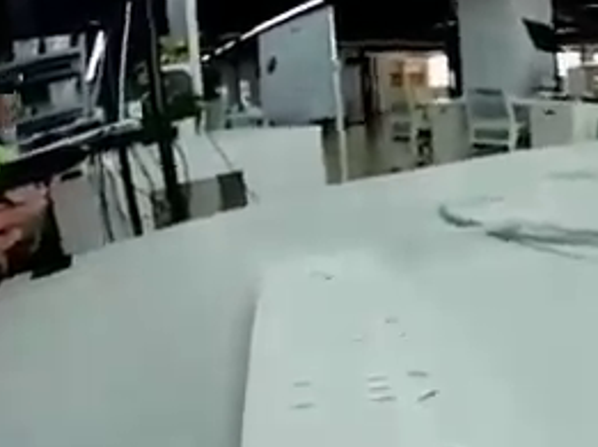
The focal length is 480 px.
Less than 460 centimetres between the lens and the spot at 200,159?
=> Yes.
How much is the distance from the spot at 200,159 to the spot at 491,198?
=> My estimate is 163.6 centimetres.
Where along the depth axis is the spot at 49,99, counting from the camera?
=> It's about 429.6 centimetres away.
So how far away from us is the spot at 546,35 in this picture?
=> 404.6 centimetres from the camera.
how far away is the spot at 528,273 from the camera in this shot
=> Maybe 29.6 centimetres.
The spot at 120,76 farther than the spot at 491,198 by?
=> Approximately 38.7 centimetres.
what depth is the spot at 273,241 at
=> Estimated at 44.8 centimetres.
